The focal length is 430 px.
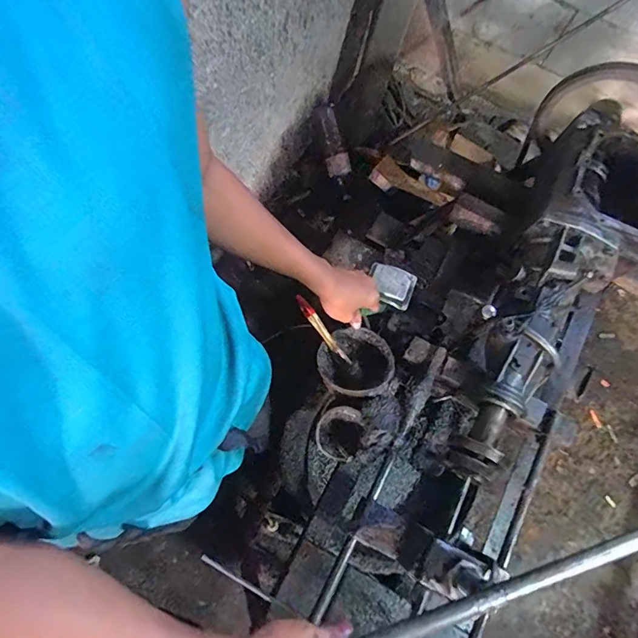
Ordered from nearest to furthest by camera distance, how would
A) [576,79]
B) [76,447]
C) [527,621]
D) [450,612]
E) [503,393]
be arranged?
[76,447] → [450,612] → [503,393] → [576,79] → [527,621]

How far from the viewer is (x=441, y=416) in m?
0.80

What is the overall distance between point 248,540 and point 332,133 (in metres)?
1.37

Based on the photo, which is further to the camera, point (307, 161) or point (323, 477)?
point (307, 161)

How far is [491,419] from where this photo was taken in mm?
616

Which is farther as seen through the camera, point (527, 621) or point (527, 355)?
point (527, 621)

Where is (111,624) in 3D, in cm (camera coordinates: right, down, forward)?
(-16.2, 24.0, 33.4)

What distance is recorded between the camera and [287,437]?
1063 mm

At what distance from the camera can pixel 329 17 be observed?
49.83 inches

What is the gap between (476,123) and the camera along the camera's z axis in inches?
66.96

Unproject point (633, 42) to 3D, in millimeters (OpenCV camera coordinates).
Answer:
(976, -859, 1321)

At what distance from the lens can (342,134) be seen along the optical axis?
5.166 feet

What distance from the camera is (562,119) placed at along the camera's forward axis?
0.88 meters

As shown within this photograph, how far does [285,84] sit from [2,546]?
1261 millimetres

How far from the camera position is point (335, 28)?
136.6 centimetres

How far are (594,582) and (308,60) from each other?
5.934 feet

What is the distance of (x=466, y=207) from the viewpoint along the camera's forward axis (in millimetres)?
858

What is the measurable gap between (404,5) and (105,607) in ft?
5.24

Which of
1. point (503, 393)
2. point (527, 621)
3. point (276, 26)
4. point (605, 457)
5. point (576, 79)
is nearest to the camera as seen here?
point (503, 393)

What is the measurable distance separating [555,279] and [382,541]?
0.47m

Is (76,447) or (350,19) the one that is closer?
(76,447)

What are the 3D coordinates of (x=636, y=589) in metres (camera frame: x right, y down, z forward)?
(0.928, 0.789, 1.243)

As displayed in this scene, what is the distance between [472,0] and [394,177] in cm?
65.7
